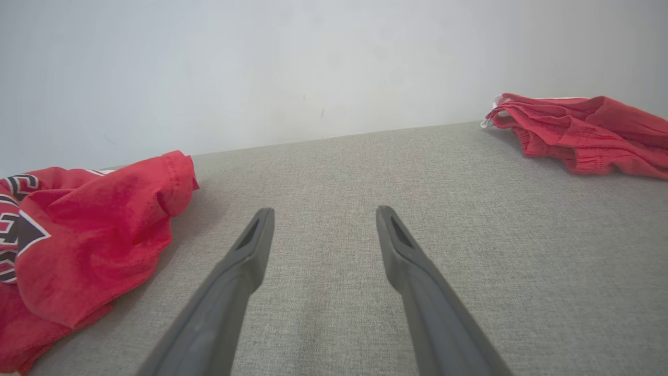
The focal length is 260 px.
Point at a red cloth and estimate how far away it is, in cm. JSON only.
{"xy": [595, 132], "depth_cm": 21.5}
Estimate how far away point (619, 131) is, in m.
0.211
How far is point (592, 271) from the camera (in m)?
0.157
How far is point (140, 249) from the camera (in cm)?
20.6
